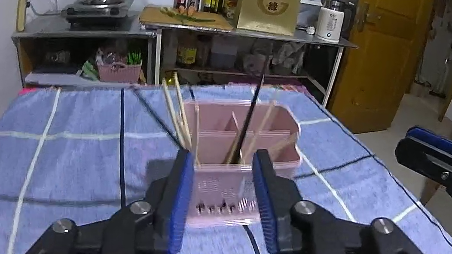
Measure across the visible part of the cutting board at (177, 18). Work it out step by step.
Physical span: about 45.8 cm
Opposite edges: (140, 14), (231, 25)
Apparent span = sqrt((231 - 140)^2 + (25 - 14)^2) = 92 px
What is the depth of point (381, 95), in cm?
177.1
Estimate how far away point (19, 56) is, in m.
1.017
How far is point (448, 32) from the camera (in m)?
2.815
